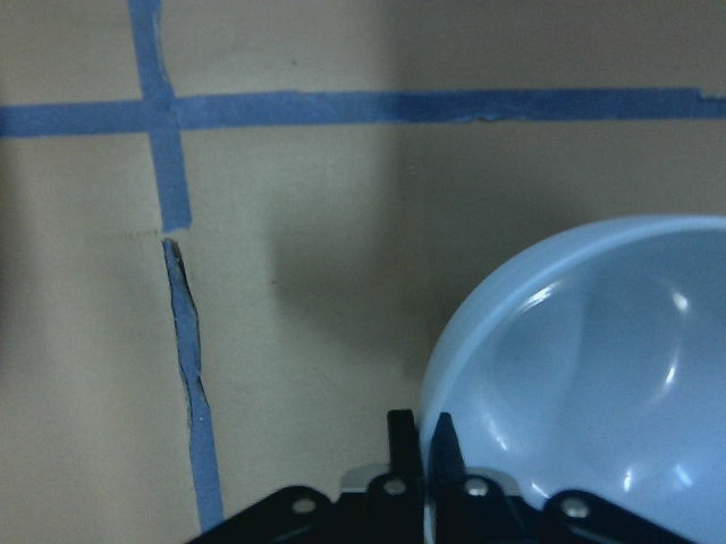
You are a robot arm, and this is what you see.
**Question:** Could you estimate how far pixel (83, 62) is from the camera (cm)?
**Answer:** I'd estimate 17.6 cm.

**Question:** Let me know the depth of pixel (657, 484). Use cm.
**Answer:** It's roughly 18.3 cm from the lens.

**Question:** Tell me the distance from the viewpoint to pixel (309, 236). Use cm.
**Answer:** Roughly 19.5 cm.

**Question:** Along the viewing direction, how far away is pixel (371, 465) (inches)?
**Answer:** About 5.1 in from the camera.

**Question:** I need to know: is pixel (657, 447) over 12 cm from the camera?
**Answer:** yes

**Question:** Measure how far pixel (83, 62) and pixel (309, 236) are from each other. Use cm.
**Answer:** approx 9.6 cm

